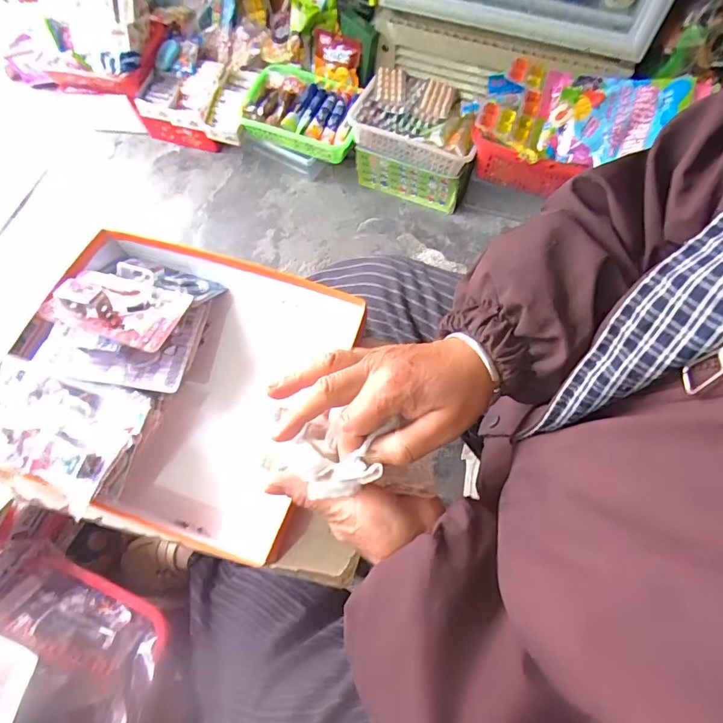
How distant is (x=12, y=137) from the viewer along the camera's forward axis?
1163 millimetres

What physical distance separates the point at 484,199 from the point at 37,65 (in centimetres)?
104.8

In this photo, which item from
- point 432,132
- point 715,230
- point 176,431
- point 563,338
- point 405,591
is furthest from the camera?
point 432,132

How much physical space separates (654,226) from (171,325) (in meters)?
0.39

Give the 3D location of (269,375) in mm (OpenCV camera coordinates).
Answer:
(-98, 15, 492)

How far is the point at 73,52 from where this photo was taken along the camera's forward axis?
3.273 feet

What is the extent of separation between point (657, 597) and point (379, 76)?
1.06 m

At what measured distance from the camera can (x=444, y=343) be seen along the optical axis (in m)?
0.33

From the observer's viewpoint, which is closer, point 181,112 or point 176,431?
point 176,431

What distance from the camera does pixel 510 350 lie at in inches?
12.07

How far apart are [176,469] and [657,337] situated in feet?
1.30

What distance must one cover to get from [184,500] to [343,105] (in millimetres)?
915

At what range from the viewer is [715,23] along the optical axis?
2.369 ft

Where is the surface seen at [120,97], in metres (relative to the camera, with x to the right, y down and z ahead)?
(-0.539, -0.592, 1.032)

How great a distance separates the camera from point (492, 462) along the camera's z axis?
40.2 centimetres

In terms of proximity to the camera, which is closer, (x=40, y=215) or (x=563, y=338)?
(x=563, y=338)

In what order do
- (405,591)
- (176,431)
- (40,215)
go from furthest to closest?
(40,215)
(176,431)
(405,591)

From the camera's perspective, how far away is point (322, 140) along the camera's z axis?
0.99m

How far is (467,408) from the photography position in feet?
0.99

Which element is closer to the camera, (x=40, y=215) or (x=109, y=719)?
(x=109, y=719)

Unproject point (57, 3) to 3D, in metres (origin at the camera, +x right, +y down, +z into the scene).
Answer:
(-0.646, -0.761, 0.980)

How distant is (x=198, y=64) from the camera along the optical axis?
1053 millimetres

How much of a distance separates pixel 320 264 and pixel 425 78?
0.45 metres
